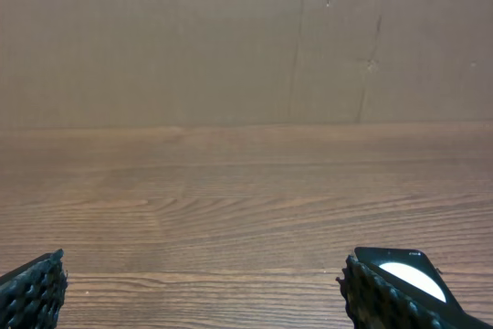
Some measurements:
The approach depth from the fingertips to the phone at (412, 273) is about 13.8 centimeters.
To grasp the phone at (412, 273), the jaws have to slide right.
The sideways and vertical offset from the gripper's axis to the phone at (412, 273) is 19.8 centimeters right and 14.6 centimeters down.
